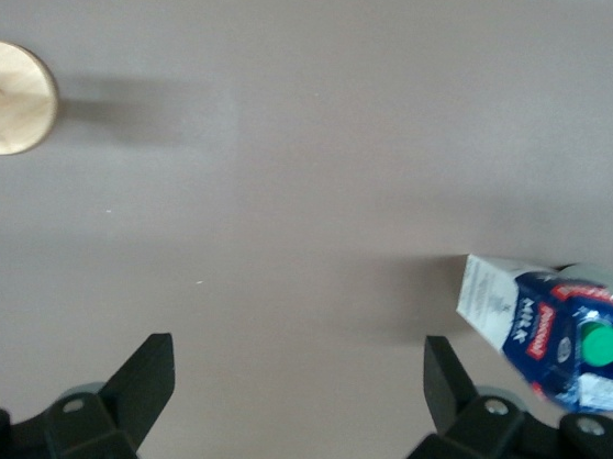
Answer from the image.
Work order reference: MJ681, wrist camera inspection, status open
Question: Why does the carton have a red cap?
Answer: The carton's cap is actually green, not red.

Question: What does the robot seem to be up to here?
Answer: It may be getting ready to pick something up, as its gripper is open and empty, but one photo can't confirm the task.

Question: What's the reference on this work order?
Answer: The work order reference is MJ681.

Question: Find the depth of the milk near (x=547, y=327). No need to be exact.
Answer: About 344 millimetres

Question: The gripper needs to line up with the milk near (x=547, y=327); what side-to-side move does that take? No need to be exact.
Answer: Right: 191 millimetres

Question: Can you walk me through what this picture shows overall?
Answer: The view looks onto a plain grey surface, with two black gripper fingers reaching in from the bottom edge. A blue and white milk carton with a green cap lies at the right, partly cut off by the frame. At the upper left, part of a round, pale wooden-looking object is visible.

